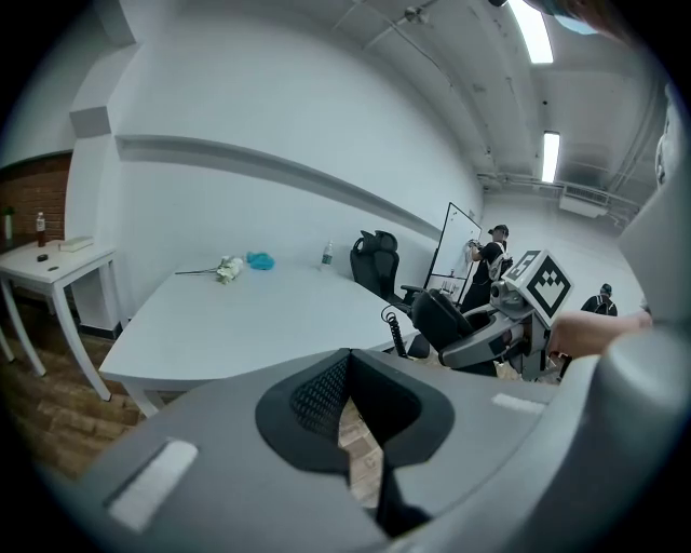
<question>Is the table @ x=247, y=313 or the handset @ x=441, y=320 the nearer one?</question>
<answer>handset</answer>
<question>Which of the surface at x=315, y=140 and the surface at x=294, y=299 is the camera farther from?</question>
<answer>surface at x=315, y=140</answer>
<question>Which is the far one, the surface at x=384, y=286 or the surface at x=355, y=280?</question>
<answer>surface at x=384, y=286</answer>
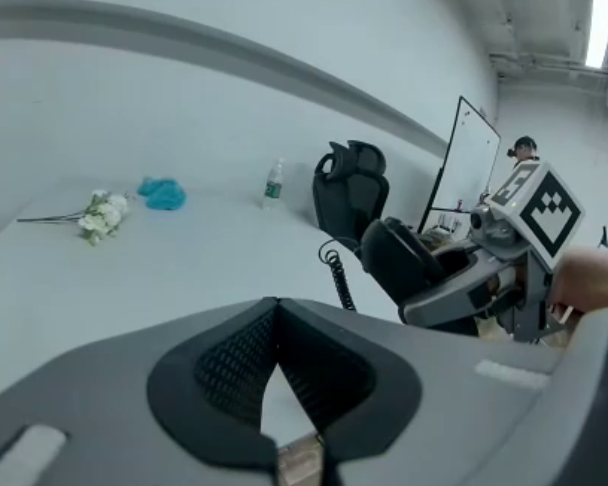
<question>Is the handset @ x=401, y=260 or the surface at x=271, y=40 the nearer one?</question>
<answer>handset @ x=401, y=260</answer>
<question>Which of the surface at x=310, y=258 and the surface at x=383, y=48 is the camera farther from?</question>
<answer>surface at x=383, y=48</answer>
<question>Which is the far one, the surface at x=96, y=105 or the surface at x=93, y=301?</question>
<answer>surface at x=96, y=105</answer>
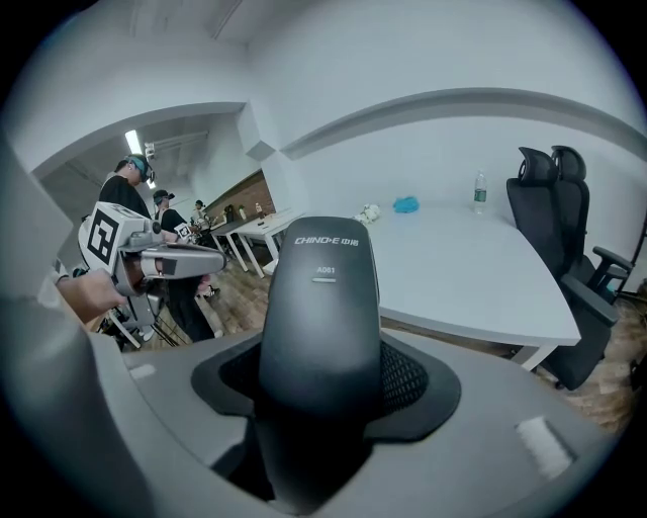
<question>Is the surface at x=387, y=151 or the black telephone handset @ x=321, y=304 the nearer one?</question>
<answer>black telephone handset @ x=321, y=304</answer>
<question>Which of the surface at x=256, y=184 and the surface at x=359, y=127 is the camera farther from?</question>
<answer>surface at x=256, y=184</answer>
<question>Which is the far one, the surface at x=261, y=186 or the surface at x=426, y=147?</question>
<answer>surface at x=261, y=186</answer>
